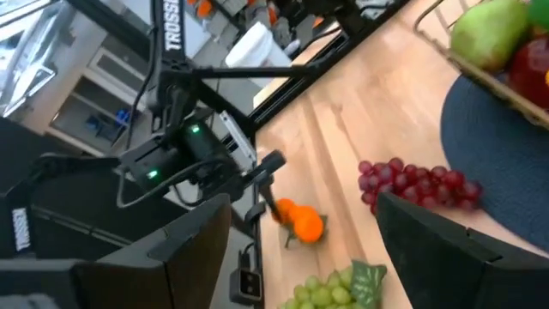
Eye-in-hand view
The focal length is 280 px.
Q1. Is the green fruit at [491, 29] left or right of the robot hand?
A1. right

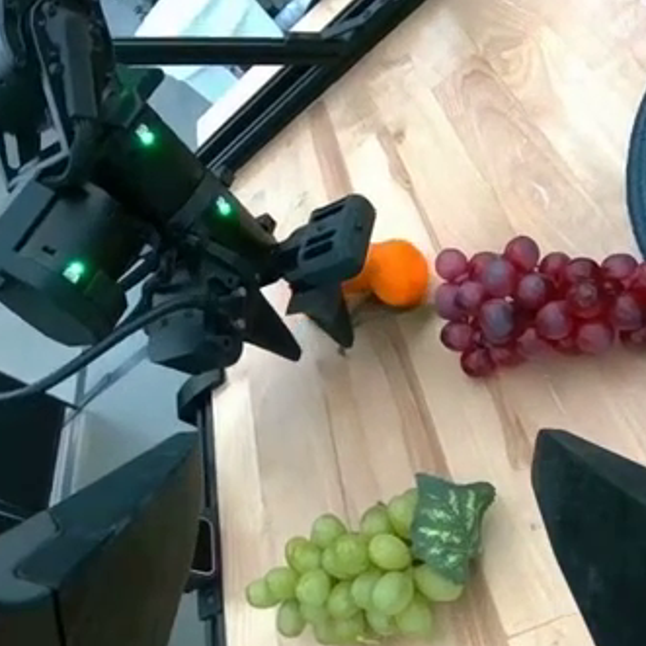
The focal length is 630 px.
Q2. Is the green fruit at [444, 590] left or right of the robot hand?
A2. right

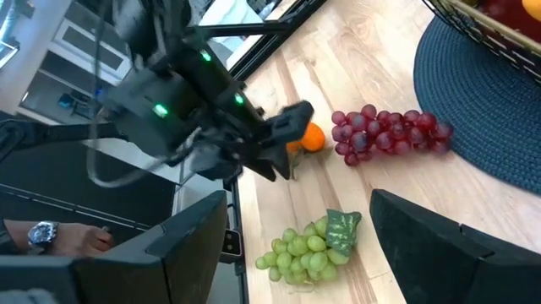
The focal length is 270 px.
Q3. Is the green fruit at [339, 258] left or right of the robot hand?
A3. right

